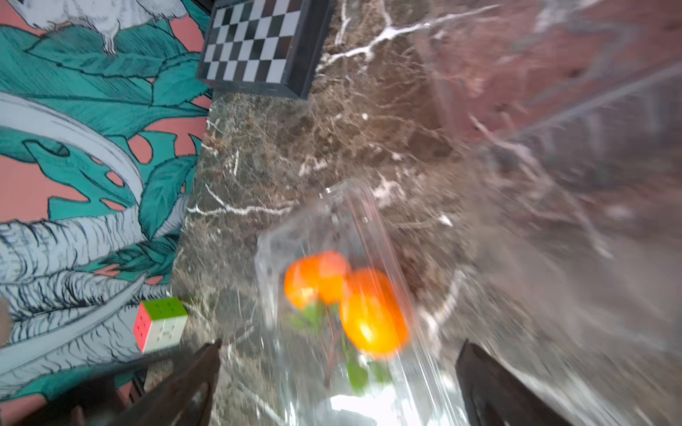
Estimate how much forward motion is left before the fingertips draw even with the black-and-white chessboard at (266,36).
0.323 m
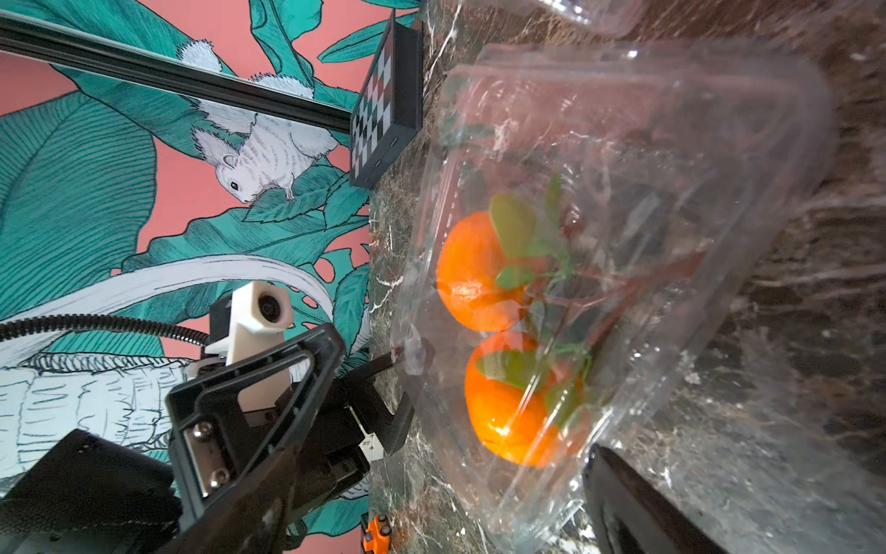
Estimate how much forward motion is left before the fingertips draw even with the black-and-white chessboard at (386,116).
0.366 m
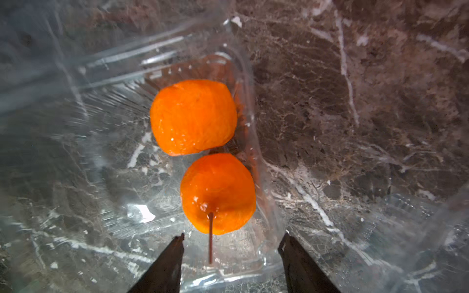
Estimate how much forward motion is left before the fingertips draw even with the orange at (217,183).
0.027 m
